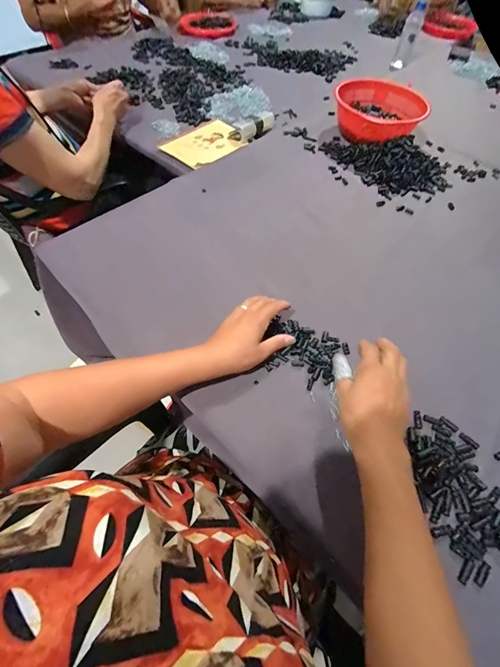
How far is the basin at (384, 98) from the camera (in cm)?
81.6
